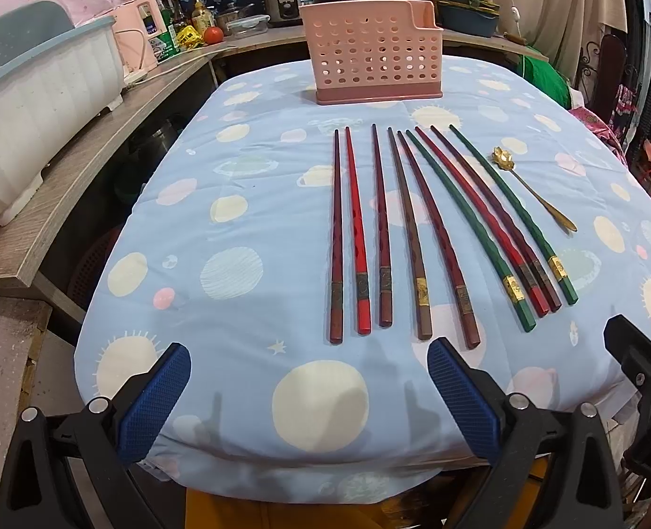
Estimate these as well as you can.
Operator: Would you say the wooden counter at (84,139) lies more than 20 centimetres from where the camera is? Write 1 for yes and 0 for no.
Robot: 1
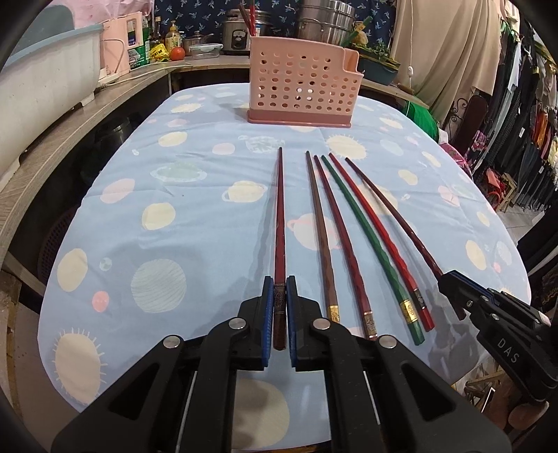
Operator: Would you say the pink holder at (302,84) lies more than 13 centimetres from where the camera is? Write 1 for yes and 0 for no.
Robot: 1
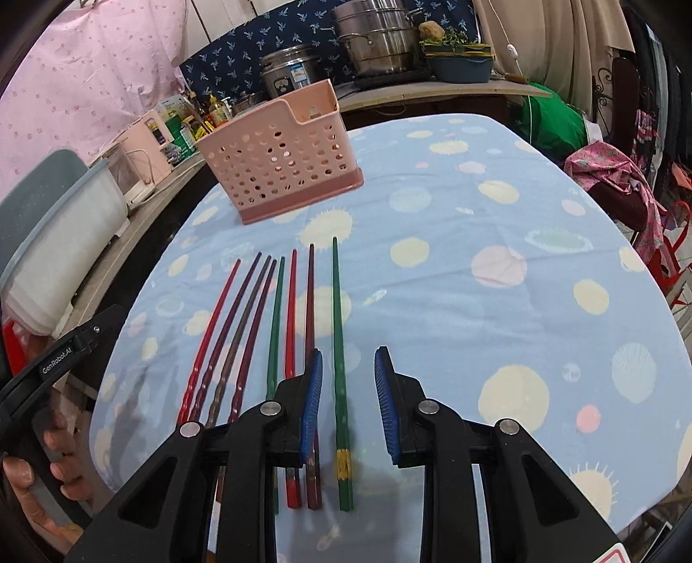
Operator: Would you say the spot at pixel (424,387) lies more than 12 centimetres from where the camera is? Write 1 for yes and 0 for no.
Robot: 1
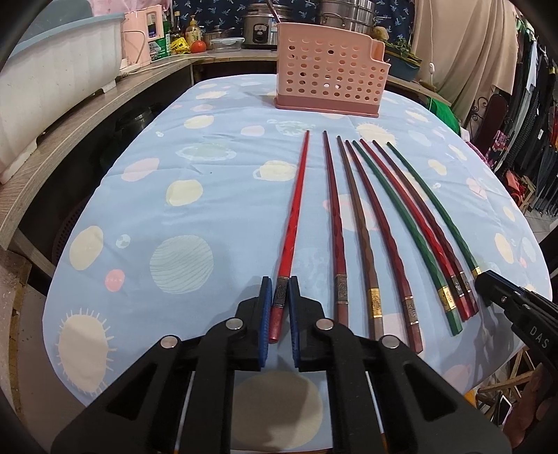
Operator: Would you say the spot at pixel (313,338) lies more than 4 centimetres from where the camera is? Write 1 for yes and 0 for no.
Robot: 1
